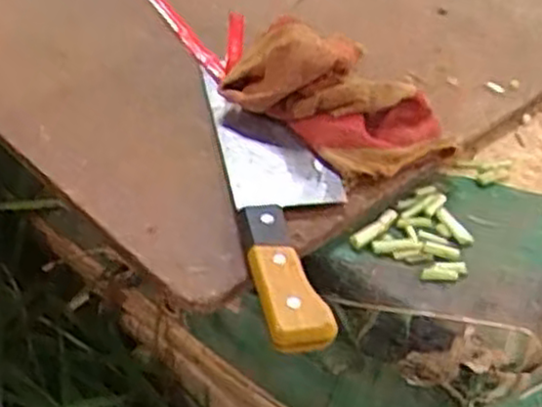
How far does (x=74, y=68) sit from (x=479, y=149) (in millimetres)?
296

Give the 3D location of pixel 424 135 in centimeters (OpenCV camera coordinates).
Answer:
(10.0, -4.4, 48.8)

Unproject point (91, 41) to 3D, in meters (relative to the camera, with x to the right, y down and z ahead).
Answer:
(-0.138, -0.125, 0.589)

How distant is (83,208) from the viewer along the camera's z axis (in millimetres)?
436

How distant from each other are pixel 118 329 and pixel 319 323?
0.303 meters

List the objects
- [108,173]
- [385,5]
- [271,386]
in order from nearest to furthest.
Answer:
[108,173] < [271,386] < [385,5]

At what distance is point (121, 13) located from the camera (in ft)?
2.042

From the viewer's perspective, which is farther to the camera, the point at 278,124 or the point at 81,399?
the point at 81,399

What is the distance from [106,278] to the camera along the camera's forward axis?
1.947 feet

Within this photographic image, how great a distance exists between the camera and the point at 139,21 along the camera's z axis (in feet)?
1.988

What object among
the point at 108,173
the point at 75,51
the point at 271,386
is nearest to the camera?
the point at 108,173

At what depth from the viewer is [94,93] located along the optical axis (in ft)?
1.744

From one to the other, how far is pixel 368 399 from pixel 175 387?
0.198m

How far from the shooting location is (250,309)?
519 mm

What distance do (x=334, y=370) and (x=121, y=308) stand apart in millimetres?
207

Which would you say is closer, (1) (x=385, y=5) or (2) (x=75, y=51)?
(2) (x=75, y=51)

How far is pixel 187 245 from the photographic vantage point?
41.7cm

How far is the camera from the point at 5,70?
1.782ft

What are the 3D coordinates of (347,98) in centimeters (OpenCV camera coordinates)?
(4.9, -6.7, 48.1)

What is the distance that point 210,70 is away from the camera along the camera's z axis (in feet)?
1.771

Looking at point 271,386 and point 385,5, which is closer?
point 271,386

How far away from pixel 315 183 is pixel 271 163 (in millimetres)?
32

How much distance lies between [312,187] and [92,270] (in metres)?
0.230
